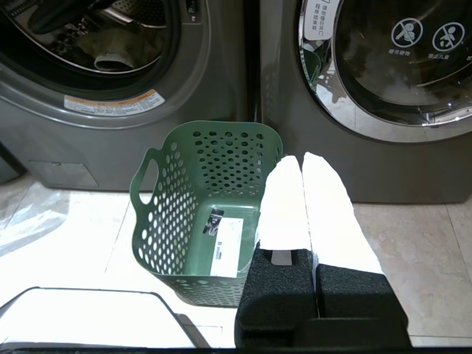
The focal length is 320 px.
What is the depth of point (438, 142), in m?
0.775
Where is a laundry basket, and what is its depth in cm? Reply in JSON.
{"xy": [194, 206], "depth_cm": 93.7}
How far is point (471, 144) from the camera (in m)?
0.783
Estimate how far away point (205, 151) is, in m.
0.851
